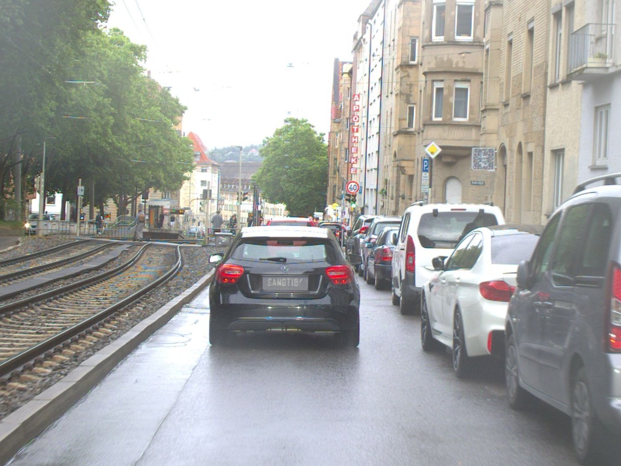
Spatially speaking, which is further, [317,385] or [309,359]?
[309,359]

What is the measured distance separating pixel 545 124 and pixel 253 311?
24727 millimetres

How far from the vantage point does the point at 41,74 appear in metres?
79.0

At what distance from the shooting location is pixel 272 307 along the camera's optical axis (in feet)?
53.9

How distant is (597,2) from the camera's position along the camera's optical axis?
33.7 metres

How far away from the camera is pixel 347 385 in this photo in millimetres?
13525

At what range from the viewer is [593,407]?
9.20 m

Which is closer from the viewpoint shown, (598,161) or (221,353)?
(221,353)

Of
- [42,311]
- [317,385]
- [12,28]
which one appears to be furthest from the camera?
[12,28]

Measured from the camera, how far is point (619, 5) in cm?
3192

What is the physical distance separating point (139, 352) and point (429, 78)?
200ft

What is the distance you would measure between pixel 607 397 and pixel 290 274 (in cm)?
802

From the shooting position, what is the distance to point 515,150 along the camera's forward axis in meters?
46.2

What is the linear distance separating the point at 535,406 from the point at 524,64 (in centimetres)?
3440

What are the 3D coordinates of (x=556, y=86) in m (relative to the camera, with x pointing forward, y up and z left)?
(38.25, 3.75, -6.35)

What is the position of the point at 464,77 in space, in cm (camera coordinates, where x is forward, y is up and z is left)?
(6293, 654, -652)

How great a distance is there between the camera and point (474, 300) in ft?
46.0

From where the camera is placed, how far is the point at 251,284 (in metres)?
16.6

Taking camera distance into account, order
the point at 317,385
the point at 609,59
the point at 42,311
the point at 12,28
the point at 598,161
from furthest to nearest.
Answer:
the point at 12,28, the point at 598,161, the point at 609,59, the point at 42,311, the point at 317,385

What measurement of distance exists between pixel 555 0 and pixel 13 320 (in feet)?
74.4

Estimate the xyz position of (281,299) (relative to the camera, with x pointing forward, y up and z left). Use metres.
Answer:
(16.53, -0.74, 0.33)

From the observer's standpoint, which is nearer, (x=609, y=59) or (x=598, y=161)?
(x=609, y=59)

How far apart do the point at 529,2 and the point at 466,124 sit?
19.6 meters
